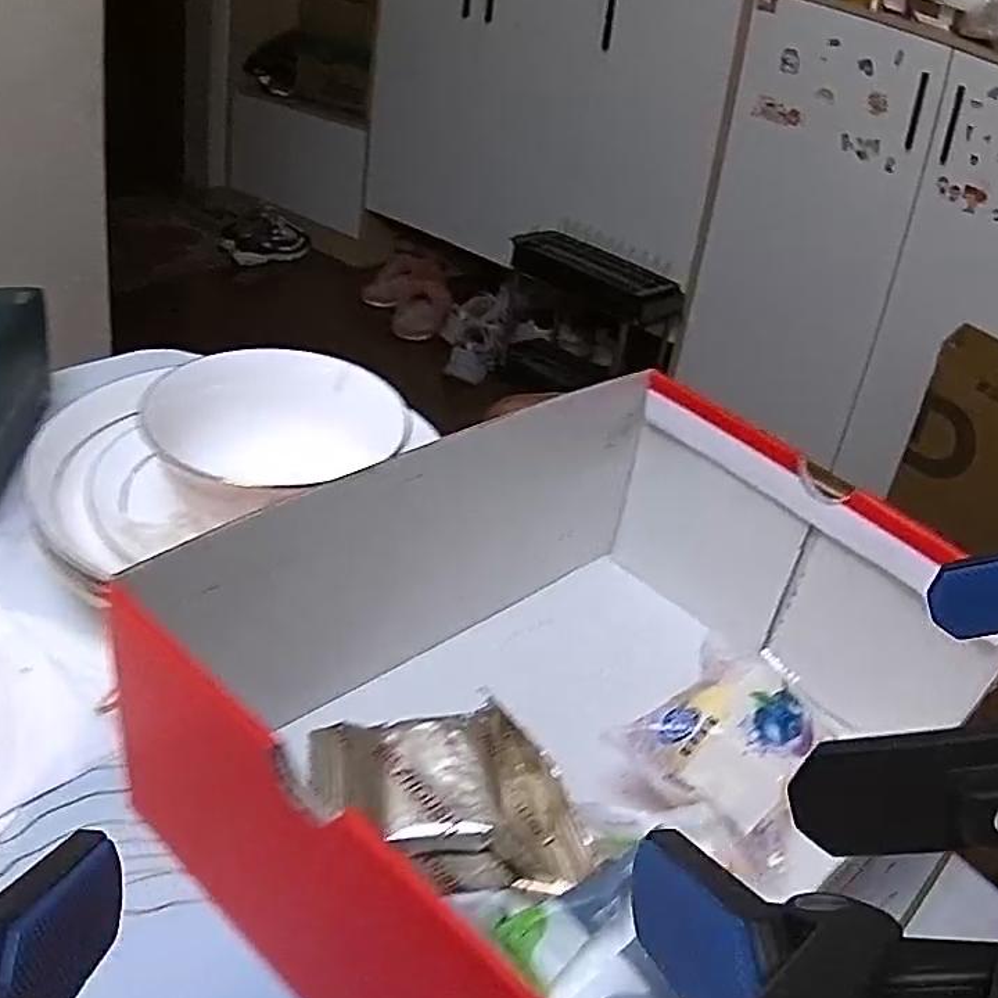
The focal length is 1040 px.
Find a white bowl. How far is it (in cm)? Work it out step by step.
Position in the image: (269, 416)
Edge pixels: (139, 419), (408, 419)
Size in pixels = 408 − 139 = 269 px
True size ≈ 11.8 cm
Distance from the camera = focal length × true size / size in pixels = 1040 × 11.8 / 269 = 45.6 cm
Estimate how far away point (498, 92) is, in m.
2.189
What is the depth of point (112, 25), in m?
2.665
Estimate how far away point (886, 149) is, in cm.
159.5
